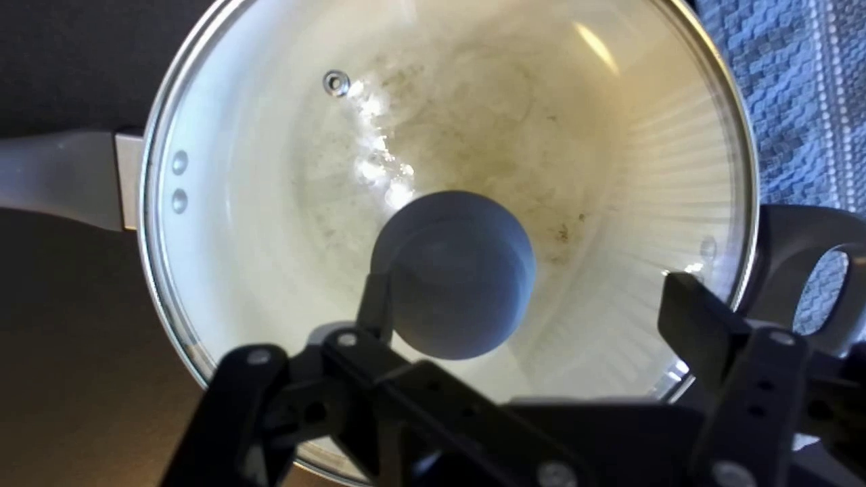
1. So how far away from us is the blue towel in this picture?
262 mm
